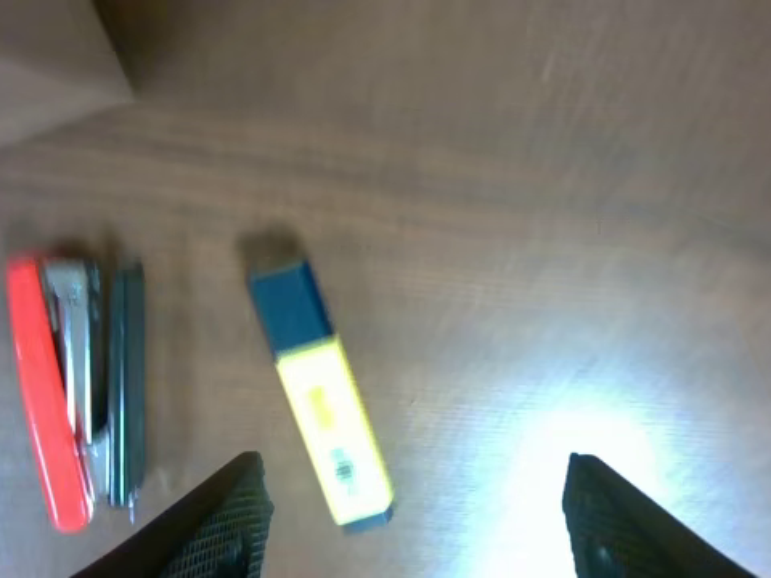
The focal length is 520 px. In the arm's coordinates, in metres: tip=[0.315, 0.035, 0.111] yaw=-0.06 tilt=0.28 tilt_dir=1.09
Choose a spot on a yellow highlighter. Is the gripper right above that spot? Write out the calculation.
Yellow highlighter: at (312, 363)
Where the gripper would land: (386, 321)
Gap right in the image ~ -0.028 m
Gap up in the image ~ -0.012 m
Image right, in the arm's axes = (cos(yaw), sin(yaw)) = (cos(-0.06), sin(-0.06)) = (0.998, -0.060)
Image up, in the arm's axes = (-sin(yaw), cos(yaw)) = (0.060, 0.998)
Move = gap right * image right + gap up * image up = -0.028 * (0.998, -0.060) + (-0.012) * (0.060, 0.998) = (-0.029, -0.010) m
Goal = tip + move = (0.315, 0.035) + (-0.029, -0.010) = (0.286, 0.025) m
Distance to move = sqrt((-0.029)**2 + (-0.010)**2) = 0.031 m
Lined up (within 0.02 m)? 0.031 >= 0.02, so no
